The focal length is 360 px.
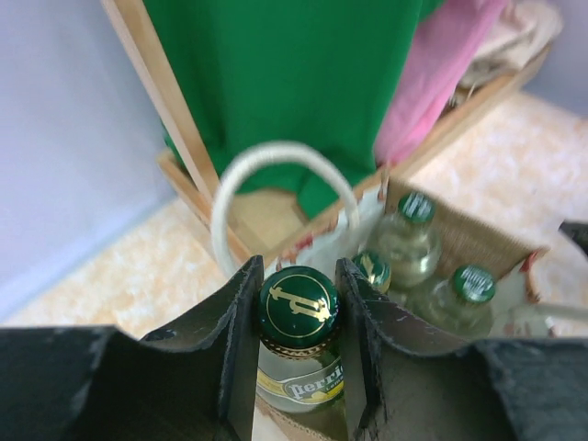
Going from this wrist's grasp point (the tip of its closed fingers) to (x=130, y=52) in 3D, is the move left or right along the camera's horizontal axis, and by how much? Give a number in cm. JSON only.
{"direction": "left", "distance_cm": 12.9}

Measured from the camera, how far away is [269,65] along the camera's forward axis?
0.33 m

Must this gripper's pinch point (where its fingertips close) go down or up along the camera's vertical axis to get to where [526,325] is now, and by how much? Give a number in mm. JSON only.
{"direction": "down", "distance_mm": 55}

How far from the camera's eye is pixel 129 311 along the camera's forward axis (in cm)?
41.7

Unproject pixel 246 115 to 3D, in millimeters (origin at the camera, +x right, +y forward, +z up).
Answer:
(-54, 375, 110)

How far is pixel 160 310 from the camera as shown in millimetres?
414

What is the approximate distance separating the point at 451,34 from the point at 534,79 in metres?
0.37

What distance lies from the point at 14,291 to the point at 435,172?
1.860 feet

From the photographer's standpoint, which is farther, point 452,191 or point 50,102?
point 452,191

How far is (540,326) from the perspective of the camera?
23.8cm

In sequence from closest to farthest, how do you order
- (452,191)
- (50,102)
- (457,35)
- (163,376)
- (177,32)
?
(163,376) → (177,32) → (457,35) → (50,102) → (452,191)

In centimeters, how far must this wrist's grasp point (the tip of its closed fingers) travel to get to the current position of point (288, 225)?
30.7

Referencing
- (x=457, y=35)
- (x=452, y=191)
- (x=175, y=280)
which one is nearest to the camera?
(x=457, y=35)

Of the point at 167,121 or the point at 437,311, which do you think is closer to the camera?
the point at 437,311

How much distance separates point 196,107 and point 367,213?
20.9 cm

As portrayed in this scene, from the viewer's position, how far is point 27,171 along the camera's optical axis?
38.5 cm

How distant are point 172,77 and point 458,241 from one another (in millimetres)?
267

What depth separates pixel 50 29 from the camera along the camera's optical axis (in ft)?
1.08

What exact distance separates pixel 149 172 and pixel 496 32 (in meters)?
0.51

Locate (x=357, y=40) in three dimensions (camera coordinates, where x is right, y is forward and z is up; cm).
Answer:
(4.9, 29.5, 14.9)

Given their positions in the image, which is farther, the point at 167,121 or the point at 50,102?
the point at 50,102

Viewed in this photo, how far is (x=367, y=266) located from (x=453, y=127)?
0.34 m

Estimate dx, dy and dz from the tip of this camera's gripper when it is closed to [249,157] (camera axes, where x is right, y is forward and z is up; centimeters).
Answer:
(-2.9, 5.5, 5.5)

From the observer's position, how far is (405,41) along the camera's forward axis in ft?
0.92

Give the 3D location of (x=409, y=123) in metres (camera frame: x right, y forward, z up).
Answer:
(0.117, 0.377, 0.103)

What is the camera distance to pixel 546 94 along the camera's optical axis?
574mm

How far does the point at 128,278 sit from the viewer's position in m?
0.44
